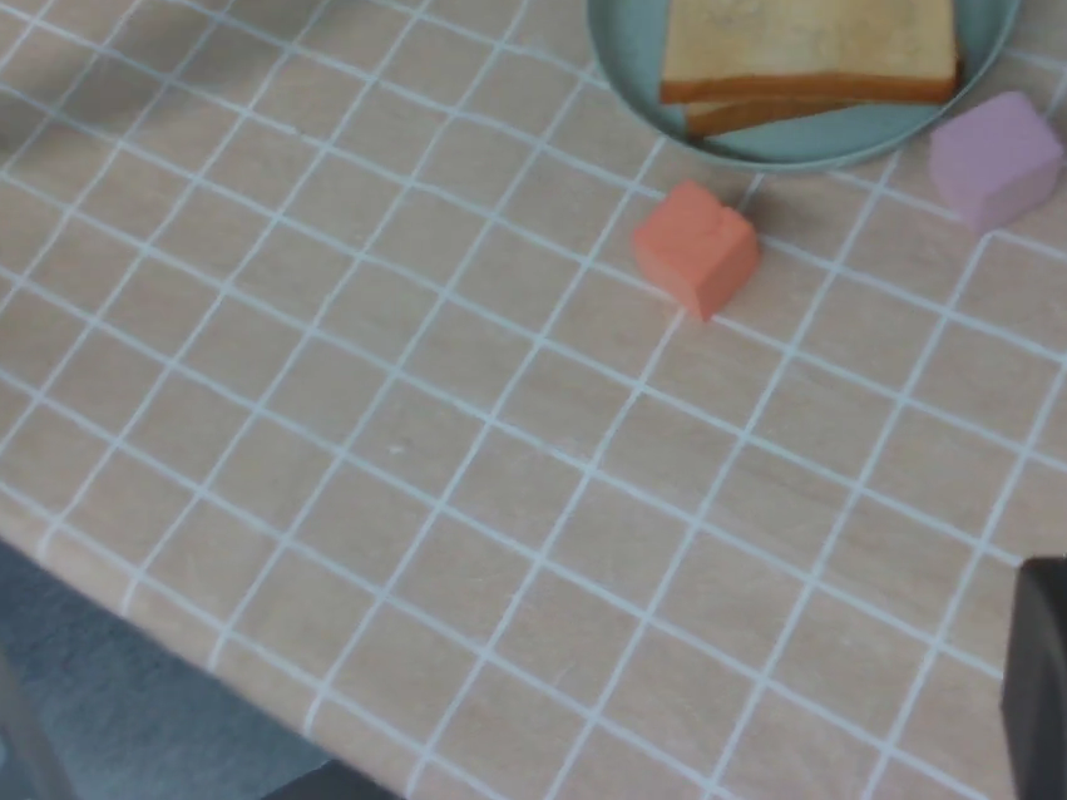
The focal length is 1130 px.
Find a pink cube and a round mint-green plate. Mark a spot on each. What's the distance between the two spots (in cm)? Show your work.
Pink cube: pixel (998, 149), depth ≈ 43.8 cm
Round mint-green plate: pixel (830, 139), depth ≈ 49.1 cm
Gap in the image plane ≈ 5.8 cm
Depth gap = 49.1 − 43.8 = 5.3 cm
Straight-line distance = √(gap in the image plane² + depth gap²) = √(5.8² + 5.3²) = 7.9 cm
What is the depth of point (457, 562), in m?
0.456
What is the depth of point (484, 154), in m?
0.526
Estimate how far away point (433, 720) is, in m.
0.434
